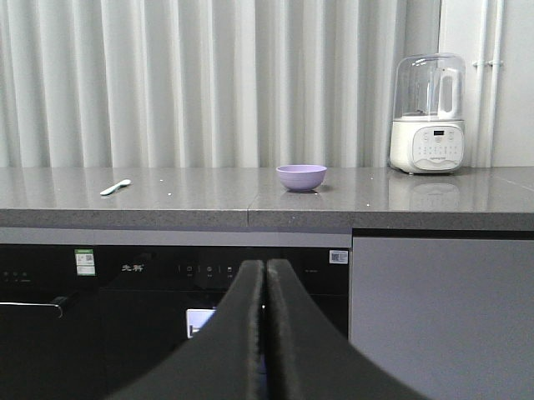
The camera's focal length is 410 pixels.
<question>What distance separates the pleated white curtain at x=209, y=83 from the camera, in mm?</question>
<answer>1489mm</answer>
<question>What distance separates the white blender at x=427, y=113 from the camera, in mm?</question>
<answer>1290mm</answer>
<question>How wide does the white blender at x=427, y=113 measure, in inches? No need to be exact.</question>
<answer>9in</answer>
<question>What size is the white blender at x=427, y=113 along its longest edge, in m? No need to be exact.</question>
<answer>0.36m</answer>
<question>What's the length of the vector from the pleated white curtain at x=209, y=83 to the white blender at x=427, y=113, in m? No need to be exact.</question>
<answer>0.75m</answer>
